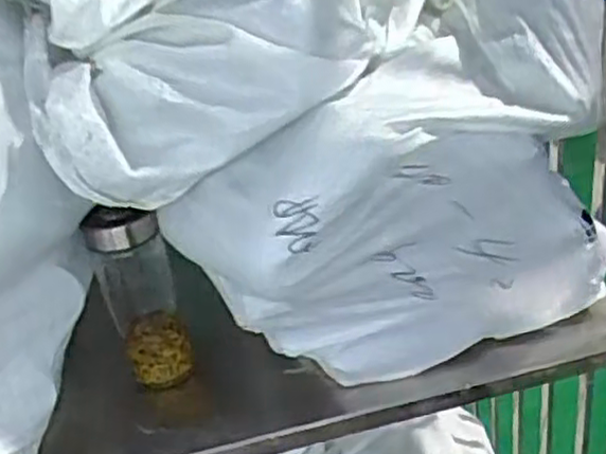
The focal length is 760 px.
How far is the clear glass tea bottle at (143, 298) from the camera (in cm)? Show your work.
Edge pixels: (113, 207), (170, 388)
Real size ≈ 19.4 cm
Apparent size = √((170 - 113)² + (388 - 207)²) = 190 px
Distance = focal length · real size / apparent size = 760 · 19.4 / 190 = 77.6 cm
